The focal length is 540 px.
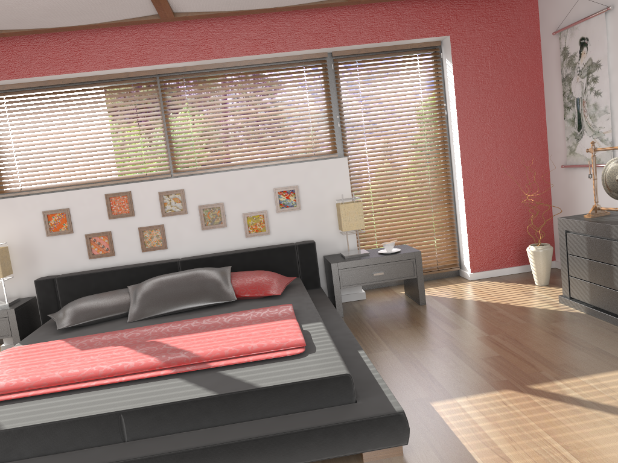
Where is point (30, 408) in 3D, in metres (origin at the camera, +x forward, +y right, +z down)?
(2.22, -1.15, 0.73)

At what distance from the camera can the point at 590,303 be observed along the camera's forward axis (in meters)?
3.45

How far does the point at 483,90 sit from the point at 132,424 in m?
3.83

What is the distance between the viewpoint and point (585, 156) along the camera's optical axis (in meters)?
4.16

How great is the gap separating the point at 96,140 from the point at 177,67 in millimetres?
911

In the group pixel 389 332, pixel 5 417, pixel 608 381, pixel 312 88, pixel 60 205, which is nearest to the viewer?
pixel 5 417

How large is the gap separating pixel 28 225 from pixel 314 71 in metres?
2.62

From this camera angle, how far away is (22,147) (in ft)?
14.5

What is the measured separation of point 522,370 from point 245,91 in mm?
3059

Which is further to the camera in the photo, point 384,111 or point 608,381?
point 384,111

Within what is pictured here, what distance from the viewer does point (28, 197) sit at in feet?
13.6

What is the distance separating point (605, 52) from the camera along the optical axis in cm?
379

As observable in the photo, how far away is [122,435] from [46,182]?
297cm

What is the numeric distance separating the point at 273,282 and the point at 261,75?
1.87 m

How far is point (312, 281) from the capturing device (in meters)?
4.27

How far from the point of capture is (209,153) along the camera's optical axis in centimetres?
454

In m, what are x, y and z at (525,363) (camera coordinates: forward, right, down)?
(2.81, 1.14, 0.70)

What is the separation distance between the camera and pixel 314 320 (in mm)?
2984

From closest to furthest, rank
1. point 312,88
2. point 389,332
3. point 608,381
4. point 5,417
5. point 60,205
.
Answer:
point 5,417, point 608,381, point 389,332, point 60,205, point 312,88

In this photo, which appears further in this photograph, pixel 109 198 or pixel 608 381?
pixel 109 198

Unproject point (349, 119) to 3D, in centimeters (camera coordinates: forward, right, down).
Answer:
(469, 35, -99)

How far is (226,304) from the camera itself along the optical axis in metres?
3.62
